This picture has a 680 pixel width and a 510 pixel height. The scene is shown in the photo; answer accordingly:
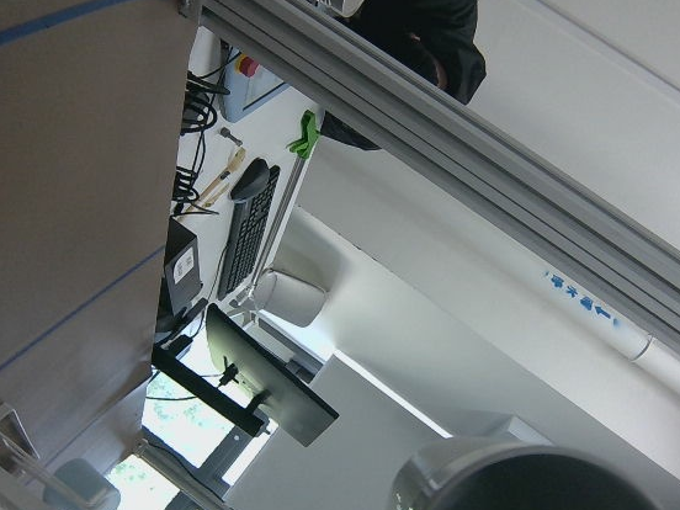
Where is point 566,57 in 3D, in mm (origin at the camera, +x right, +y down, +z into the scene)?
(878, -768, 2231)

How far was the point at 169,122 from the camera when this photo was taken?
62.7 cm

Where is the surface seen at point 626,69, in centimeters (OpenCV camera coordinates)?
(107.1, -69.3, 213.8)

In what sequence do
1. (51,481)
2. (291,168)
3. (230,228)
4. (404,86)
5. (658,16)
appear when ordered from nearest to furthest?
(404,86) → (51,481) → (230,228) → (291,168) → (658,16)

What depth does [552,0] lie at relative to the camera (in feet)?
7.02

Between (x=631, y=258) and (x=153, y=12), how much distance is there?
0.44m

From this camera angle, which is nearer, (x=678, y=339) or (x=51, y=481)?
(x=678, y=339)

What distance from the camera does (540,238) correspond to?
46.3 cm

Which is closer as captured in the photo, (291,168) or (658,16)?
(291,168)

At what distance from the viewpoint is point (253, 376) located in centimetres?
116.3

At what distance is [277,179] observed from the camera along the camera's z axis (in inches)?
52.70

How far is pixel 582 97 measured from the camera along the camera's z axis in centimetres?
228.1

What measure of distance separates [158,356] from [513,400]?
5.710ft

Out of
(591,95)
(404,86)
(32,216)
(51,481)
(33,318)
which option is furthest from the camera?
(591,95)

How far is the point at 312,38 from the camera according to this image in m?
0.46

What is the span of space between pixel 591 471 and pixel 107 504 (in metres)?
0.74

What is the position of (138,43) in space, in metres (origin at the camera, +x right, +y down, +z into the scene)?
(-0.174, -0.183, 0.507)

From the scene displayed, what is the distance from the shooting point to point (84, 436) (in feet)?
3.35

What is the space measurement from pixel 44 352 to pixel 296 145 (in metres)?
0.77

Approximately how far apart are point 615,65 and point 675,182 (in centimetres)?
54.1

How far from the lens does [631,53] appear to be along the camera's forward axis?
2101mm

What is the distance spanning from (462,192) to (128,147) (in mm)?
341

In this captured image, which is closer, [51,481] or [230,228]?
[51,481]
